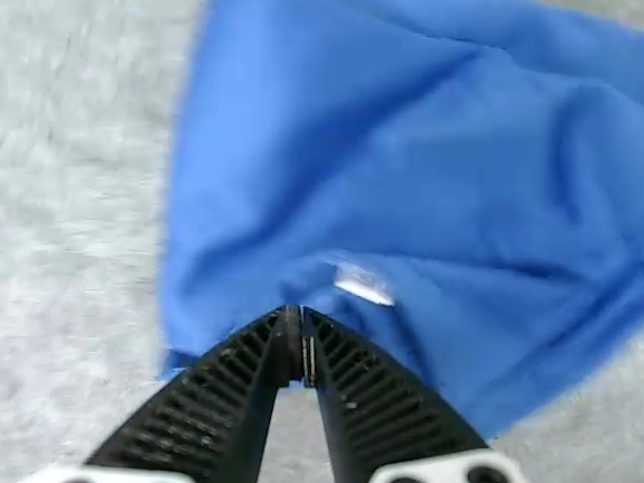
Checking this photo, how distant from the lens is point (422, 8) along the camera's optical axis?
16.0cm

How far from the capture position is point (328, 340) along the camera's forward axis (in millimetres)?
115

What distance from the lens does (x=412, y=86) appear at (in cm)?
15.9

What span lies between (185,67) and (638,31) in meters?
0.155

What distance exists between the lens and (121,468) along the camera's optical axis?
7.6 cm

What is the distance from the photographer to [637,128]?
0.534 feet

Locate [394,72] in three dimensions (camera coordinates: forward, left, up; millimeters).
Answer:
(157, -22, 52)

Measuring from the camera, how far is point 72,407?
220mm

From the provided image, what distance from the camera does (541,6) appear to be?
0.537ft

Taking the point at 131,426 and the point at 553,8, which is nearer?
the point at 131,426

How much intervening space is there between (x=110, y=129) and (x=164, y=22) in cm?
4.2

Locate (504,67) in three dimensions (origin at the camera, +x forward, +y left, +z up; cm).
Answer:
(16.0, -5.7, 5.4)

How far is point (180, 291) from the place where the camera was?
170mm

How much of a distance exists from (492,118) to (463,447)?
0.111 metres

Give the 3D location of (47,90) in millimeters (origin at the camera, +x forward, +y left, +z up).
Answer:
(179, 96, 53)

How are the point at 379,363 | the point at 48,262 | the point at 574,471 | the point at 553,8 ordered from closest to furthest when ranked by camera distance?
1. the point at 379,363
2. the point at 553,8
3. the point at 48,262
4. the point at 574,471

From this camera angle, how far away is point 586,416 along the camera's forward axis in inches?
8.98

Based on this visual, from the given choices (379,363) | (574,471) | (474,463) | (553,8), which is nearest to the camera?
(474,463)

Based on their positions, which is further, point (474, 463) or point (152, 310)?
point (152, 310)

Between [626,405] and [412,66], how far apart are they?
180 millimetres

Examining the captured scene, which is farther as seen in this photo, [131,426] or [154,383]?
[154,383]

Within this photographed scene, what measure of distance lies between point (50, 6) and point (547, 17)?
164 mm

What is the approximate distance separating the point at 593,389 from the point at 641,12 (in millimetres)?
151
